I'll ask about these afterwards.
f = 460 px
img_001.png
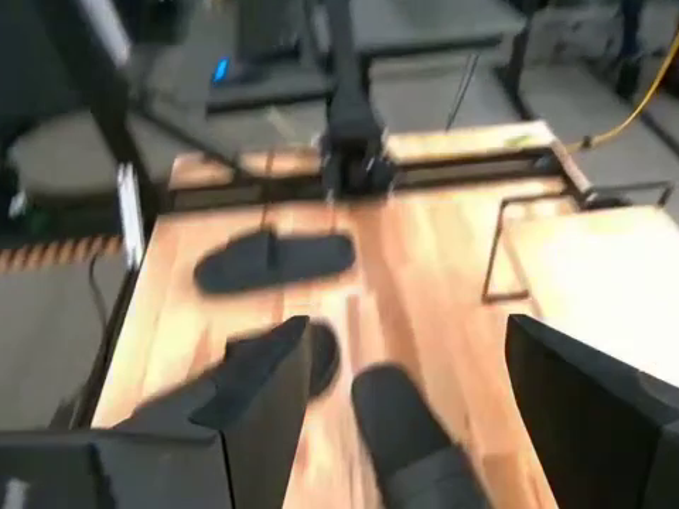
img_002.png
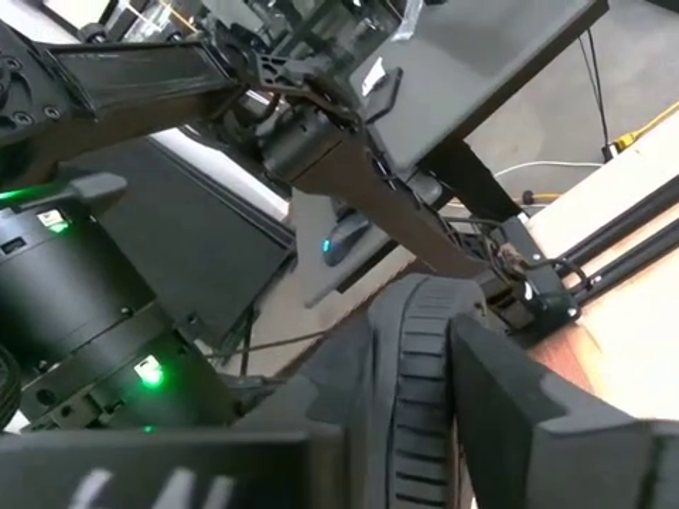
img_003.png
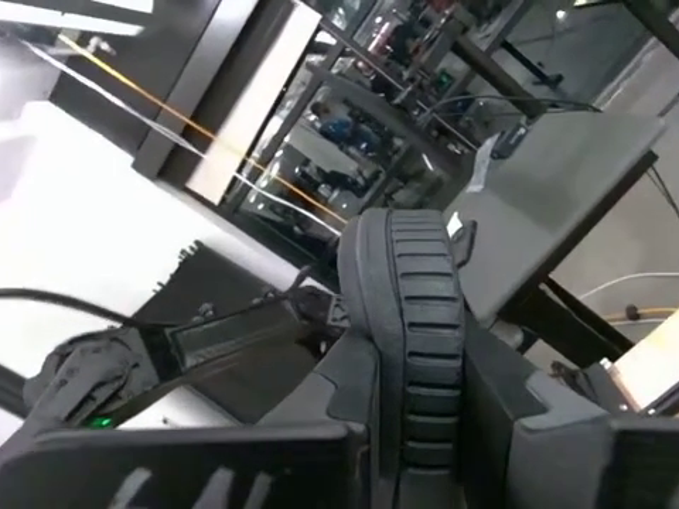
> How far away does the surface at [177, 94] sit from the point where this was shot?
From where the picture was taken, the surface at [177, 94] is about 327.0 cm away.
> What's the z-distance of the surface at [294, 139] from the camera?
Along the camera's viewing axis, the surface at [294, 139] is 347.9 cm out.
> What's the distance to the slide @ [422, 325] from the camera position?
The slide @ [422, 325] has a depth from the camera of 8.3 cm.
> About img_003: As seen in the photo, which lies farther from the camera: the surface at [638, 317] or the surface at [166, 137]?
Checking the surface at [638, 317] against the surface at [166, 137], the farther from the camera turns out to be the surface at [166, 137].
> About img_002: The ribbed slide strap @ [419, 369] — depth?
The estimated depth of the ribbed slide strap @ [419, 369] from the camera is 9.6 cm.
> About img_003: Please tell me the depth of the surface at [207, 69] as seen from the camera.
As far as I can tell, the surface at [207, 69] is 322.7 cm from the camera.
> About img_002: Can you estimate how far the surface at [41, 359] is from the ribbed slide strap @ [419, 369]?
Measured in 3D, the distance from the ribbed slide strap @ [419, 369] to the surface at [41, 359] is 12.2 cm.
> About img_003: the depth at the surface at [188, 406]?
The camera depth at the surface at [188, 406] is 299.6 cm.
